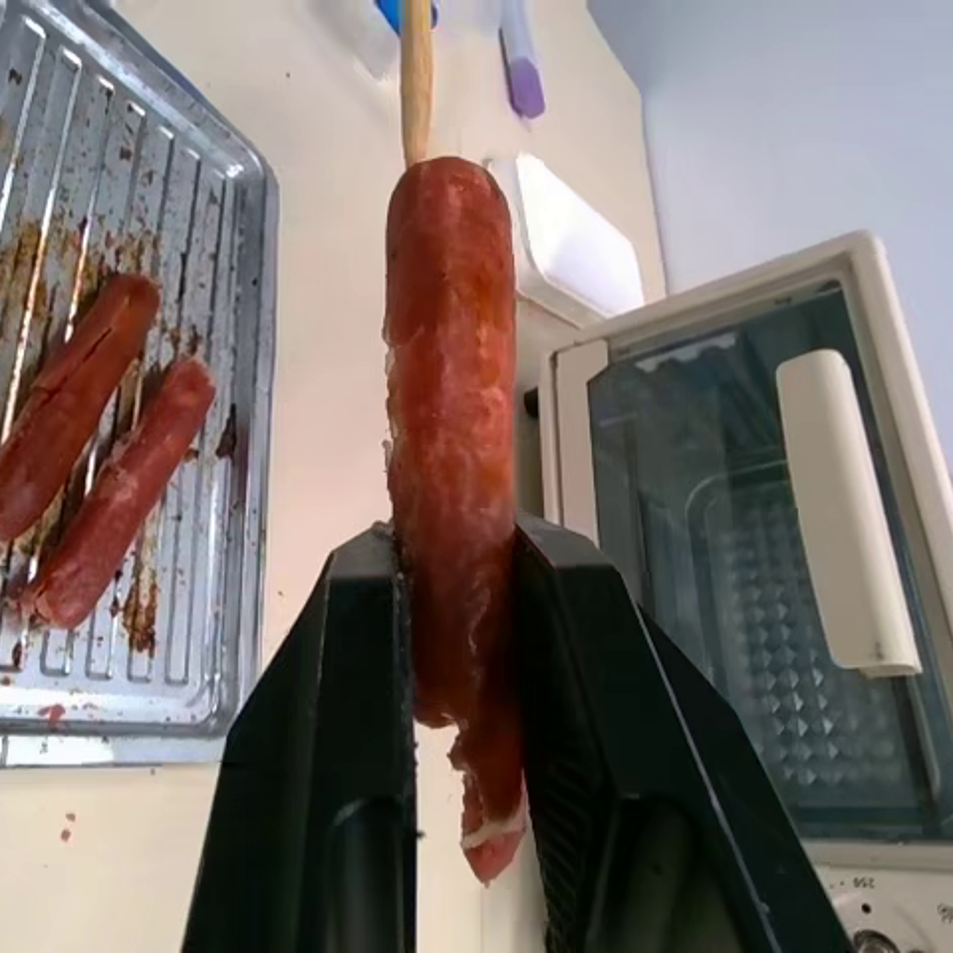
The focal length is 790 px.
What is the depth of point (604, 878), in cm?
6.0
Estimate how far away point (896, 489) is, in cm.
32.3
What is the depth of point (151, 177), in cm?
26.5
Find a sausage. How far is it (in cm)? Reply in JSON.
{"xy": [80, 378], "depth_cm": 20.7}
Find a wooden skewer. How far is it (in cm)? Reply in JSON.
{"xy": [419, 110], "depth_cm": 12.4}
